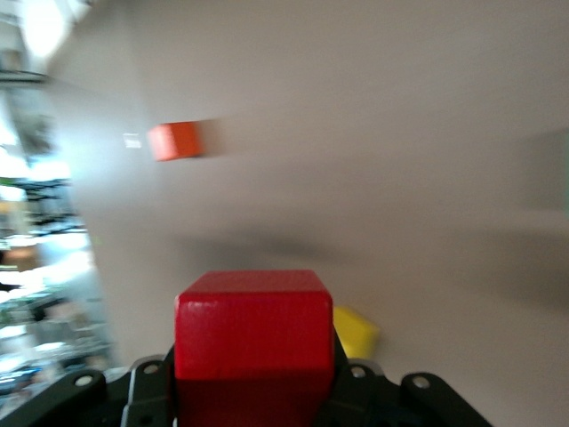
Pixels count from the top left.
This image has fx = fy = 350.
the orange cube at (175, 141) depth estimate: 50.6 cm
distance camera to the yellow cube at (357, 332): 36.4 cm
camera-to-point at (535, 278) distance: 24.8 cm
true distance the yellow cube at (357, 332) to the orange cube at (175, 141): 36.2 cm
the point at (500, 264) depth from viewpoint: 26.3 cm
